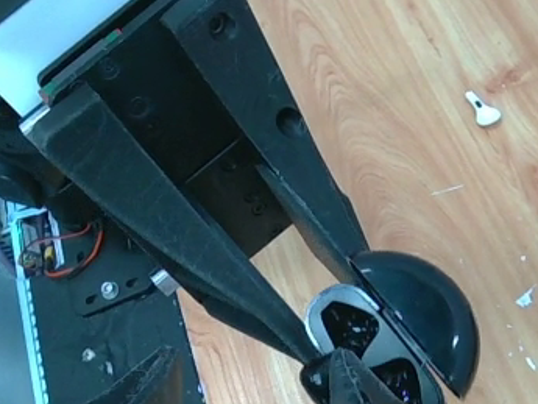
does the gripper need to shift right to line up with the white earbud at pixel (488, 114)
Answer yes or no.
Yes.
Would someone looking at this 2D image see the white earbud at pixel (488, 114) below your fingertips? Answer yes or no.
No.
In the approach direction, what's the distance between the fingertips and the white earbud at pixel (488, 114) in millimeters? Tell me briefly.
Roughly 292 mm.
